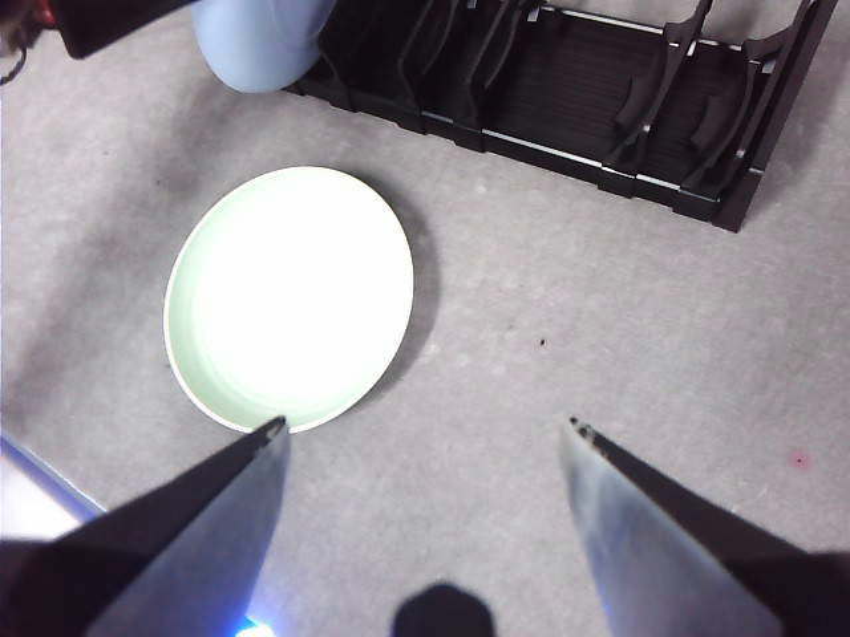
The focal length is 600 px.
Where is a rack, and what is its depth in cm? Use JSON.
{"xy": [585, 106], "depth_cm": 41.8}
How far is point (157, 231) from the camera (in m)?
0.512
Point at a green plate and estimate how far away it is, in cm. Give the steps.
Position in the image: (288, 297)
Edge pixels: (288, 169), (288, 422)
Size in the image = 422 - 169 = 253 px
True size ≈ 19.0 cm
Distance from the camera = focal length · true size / size in the image = 600 · 19.0 / 253 = 45.1 cm
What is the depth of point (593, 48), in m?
0.427
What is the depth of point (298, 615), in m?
0.401
